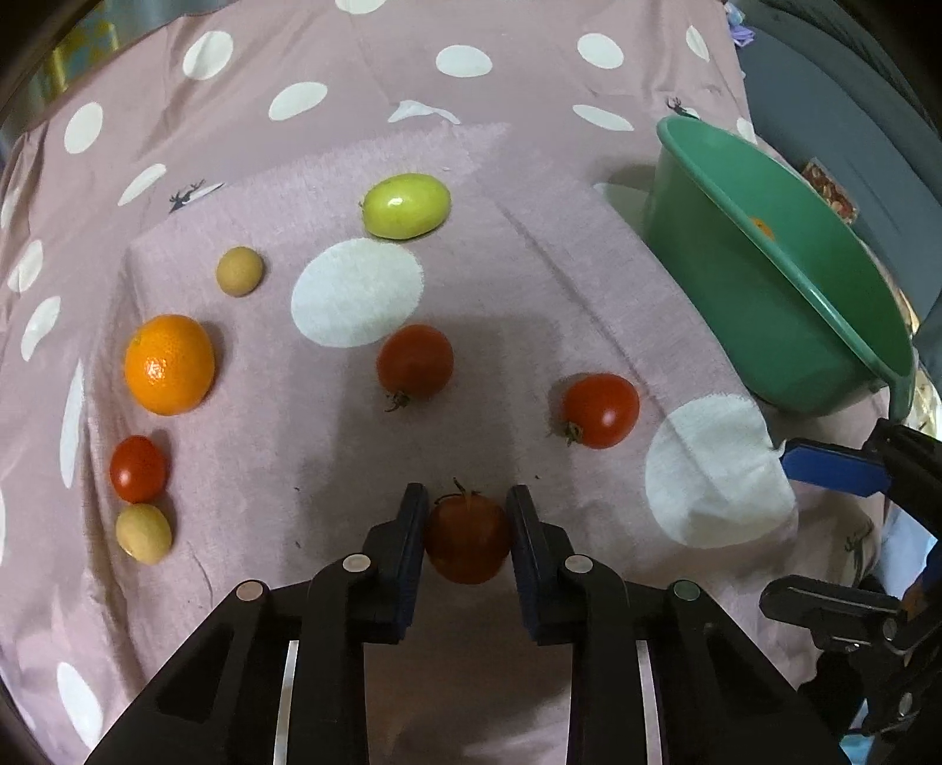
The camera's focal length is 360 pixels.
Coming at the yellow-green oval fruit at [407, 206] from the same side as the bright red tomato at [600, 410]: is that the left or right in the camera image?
right
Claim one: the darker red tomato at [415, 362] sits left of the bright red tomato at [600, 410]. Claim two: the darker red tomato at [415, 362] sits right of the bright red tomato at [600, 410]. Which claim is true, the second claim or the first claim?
the first claim
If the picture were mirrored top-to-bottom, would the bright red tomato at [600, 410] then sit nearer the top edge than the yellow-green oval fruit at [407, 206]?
yes
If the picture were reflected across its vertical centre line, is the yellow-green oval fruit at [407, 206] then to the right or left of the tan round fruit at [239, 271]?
left
